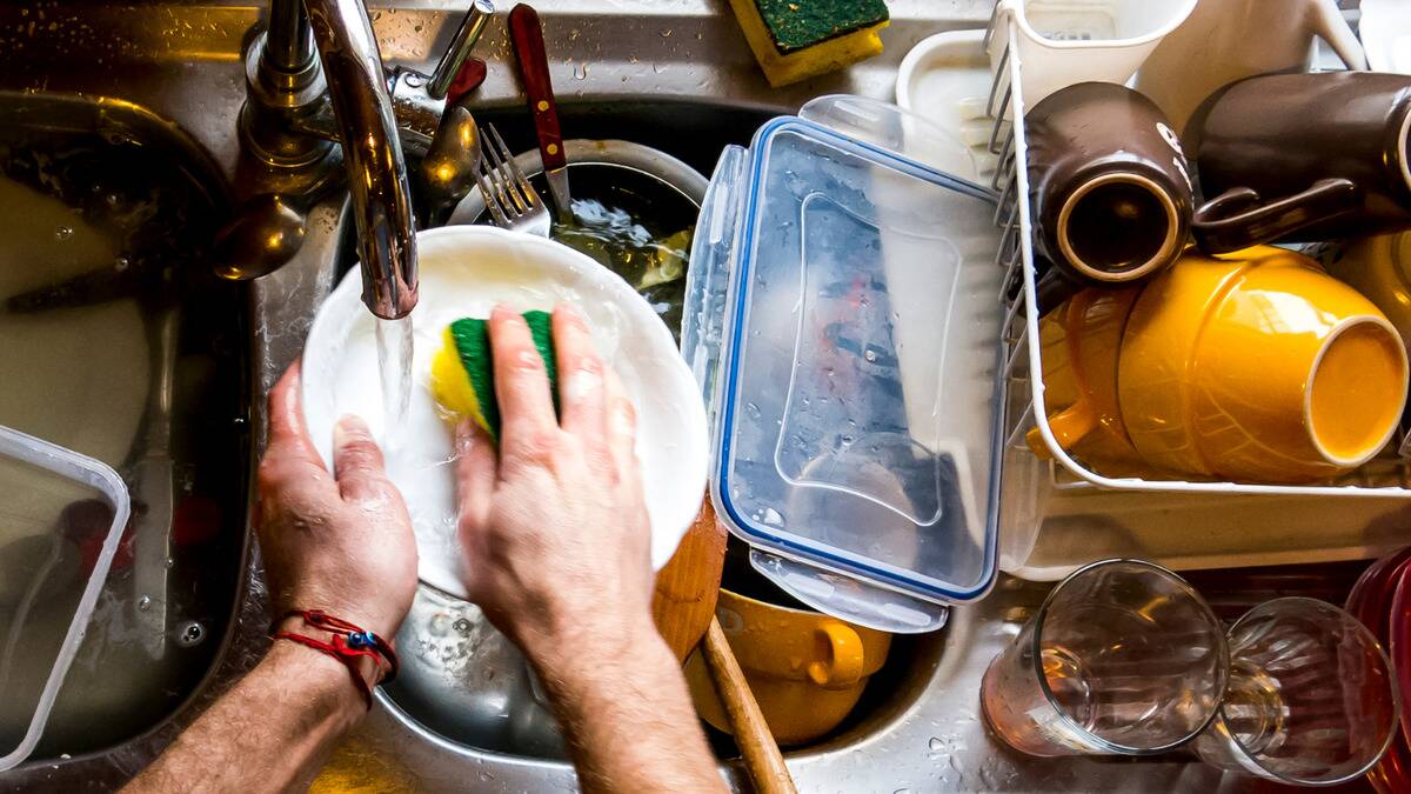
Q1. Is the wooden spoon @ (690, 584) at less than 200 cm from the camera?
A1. Yes

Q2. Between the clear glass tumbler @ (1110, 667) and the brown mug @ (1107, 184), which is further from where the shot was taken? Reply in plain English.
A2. The clear glass tumbler is farther.

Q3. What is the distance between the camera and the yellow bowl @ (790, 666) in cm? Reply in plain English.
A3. Looks like 74.7 cm.

